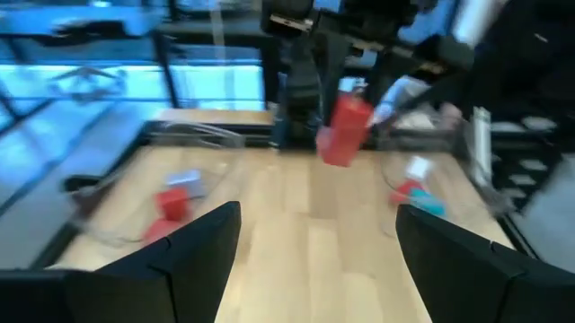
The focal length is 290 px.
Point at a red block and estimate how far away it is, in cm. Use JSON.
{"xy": [344, 132], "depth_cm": 25.7}
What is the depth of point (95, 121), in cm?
233.7
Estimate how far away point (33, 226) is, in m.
1.510
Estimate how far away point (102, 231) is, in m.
0.480
